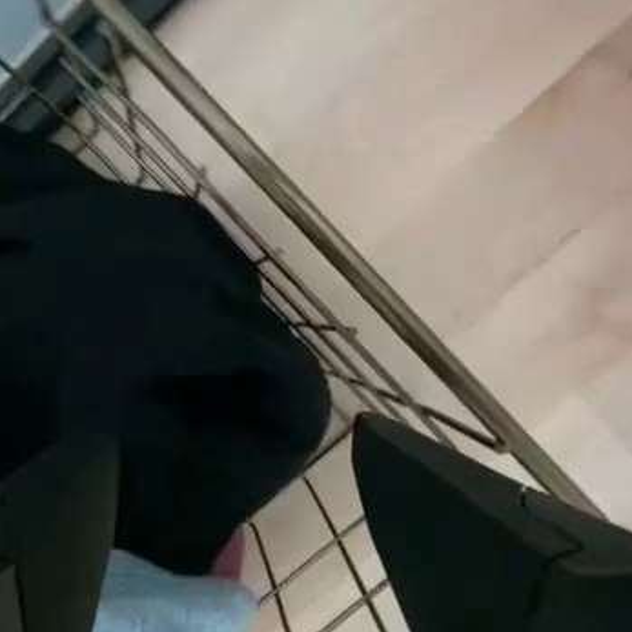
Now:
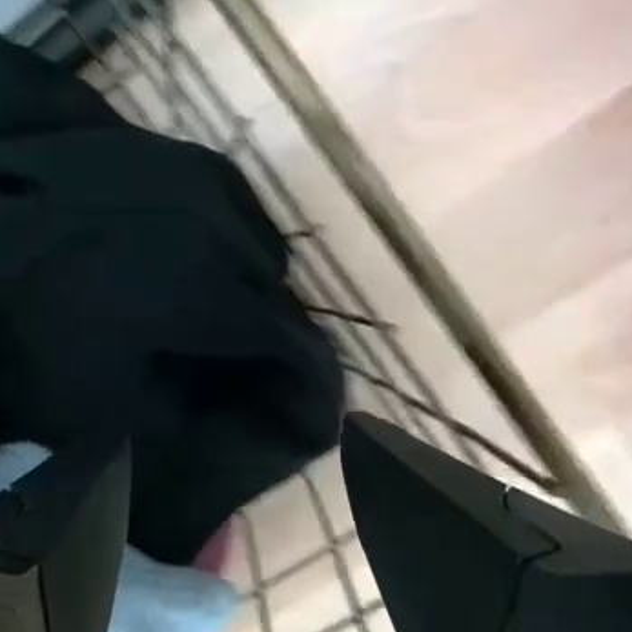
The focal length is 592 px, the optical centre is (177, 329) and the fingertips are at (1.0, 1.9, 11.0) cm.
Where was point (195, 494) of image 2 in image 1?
[201, 500]
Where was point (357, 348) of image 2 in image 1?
[332, 354]
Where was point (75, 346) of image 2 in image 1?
[76, 382]
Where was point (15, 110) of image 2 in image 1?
out of view
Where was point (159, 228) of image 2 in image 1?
[137, 271]
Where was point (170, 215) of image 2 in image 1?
[145, 259]
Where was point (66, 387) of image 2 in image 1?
[73, 419]
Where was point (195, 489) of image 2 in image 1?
[201, 495]
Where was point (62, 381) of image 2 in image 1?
[69, 414]
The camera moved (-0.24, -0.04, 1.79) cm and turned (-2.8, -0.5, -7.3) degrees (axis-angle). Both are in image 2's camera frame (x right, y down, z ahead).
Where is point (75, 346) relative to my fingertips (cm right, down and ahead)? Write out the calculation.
Match in image 1: (76, 382)
Lens distortion: small
Corrected for the turn = (76, 382) rotated by (2.8, 0.5, 7.3) degrees = (78, 340)
Parallax in y = 340 − 346 = -6 px, too small to triangulate
Estimated depth ≈ 15.1 cm
Right of the camera = (x − centre x) × depth / focal length = (75 − 177) × 15.1 / 592 = -2.6 cm
Down from the camera = (y − centre y) × depth / focal length = (346 − 329) × 15.1 / 592 = 0.4 cm
Offset = (right, down, depth) − fingertips = (-2.6, 0.4, 15.1) − (1.0, 1.9, 11.0) = (-3.6, -1.5, 4.1) cm
Between the fingers? no
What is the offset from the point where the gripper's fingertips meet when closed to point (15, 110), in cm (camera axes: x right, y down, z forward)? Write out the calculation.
Match in image 1: out of view, so can't triangulate
Estimated depth ≈ 16.7 cm
Right of the camera = (x − centre x) × depth / focal length = (15 − 177) × 16.7 / 592 = -4.6 cm
Down from the camera = (y − centre y) × depth / focal length = (110 − 329) × 16.7 / 592 = -6.2 cm
Offset = (right, down, depth) − fingertips = (-4.6, -6.2, 16.7) − (1.0, 1.9, 11.0) = (-5.6, -8.1, 5.7) cm
Between the fingers? no
